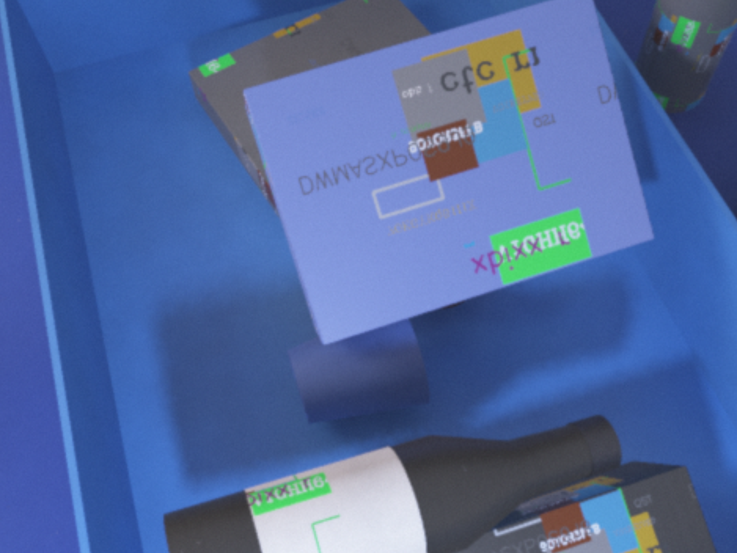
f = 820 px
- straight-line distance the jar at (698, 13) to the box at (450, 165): 25.9 centimeters
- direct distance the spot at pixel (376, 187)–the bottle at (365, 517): 18.3 centimeters
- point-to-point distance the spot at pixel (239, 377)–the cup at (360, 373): 10.9 centimeters
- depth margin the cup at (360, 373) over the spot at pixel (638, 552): 7.4 centimeters
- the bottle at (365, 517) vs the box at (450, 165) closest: the bottle
